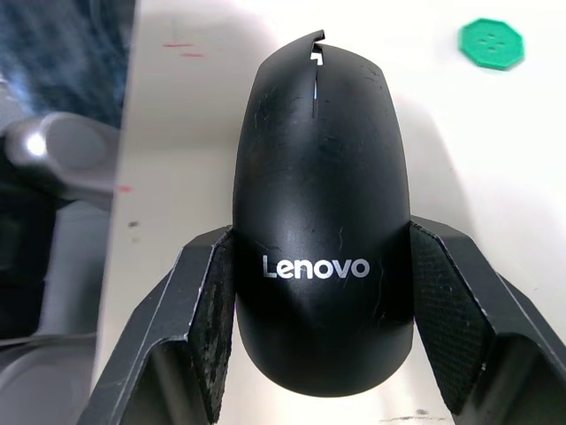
Prompt: Give the depth of pixel column 277, row 82 relative to the camera. I need it in cm. Format: JSON
Response: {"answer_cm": 10.3}

Prompt: Taking 49 cm as the threshold, is pixel column 35, row 124 beyond it from the camera? Format: JSON
Response: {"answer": false}

Prompt: What's the camera's distance to the smooth black curved mouse cover located at column 321, row 213? I need it in cm. Format: JSON
Response: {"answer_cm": 8.3}

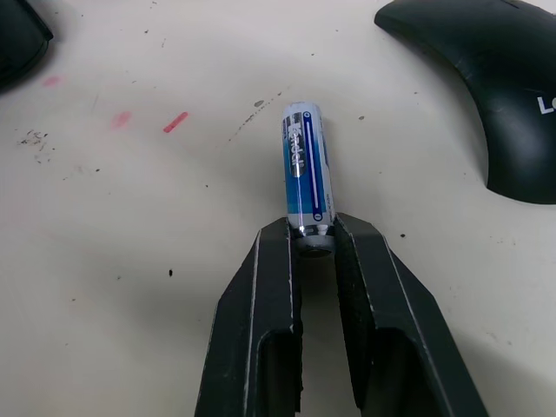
Prompt: Give the depth of pixel column 215, row 208 relative to the camera. I need it in cm. Format: JSON
Response: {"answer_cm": 10.9}

Prompt: Taking 20 cm as the threshold, is pixel column 271, row 182 beyond it from the camera? Format: JSON
Response: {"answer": false}

Prompt: What's the camera's distance to the cover located at column 486, row 78? I need it in cm. Format: JSON
Response: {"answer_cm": 10.6}

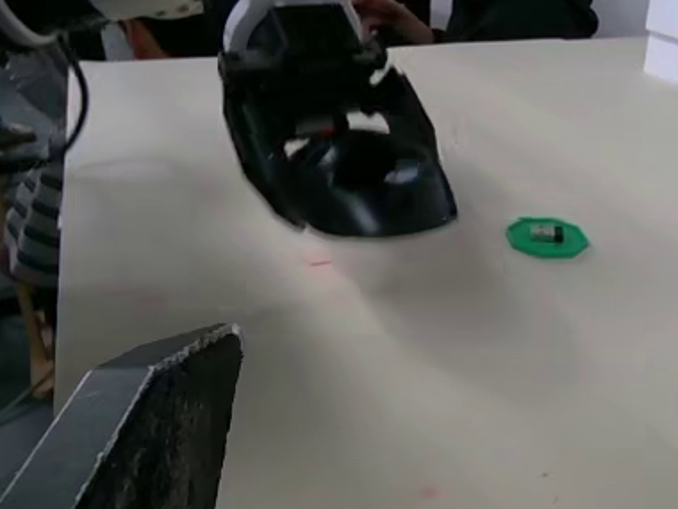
Prompt: Give the depth of pixel column 291, row 127 relative to the camera. I need it in cm. Format: JSON
Response: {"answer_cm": 31.2}

Prompt: Taking 60 cm as the threshold, is the green toothed disc located at column 545, row 240 beyond it from the camera? Format: JSON
Response: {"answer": false}

Prompt: What's the camera's distance to pixel column 334, row 268? I need it in cm. Format: JSON
Response: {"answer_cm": 38.9}

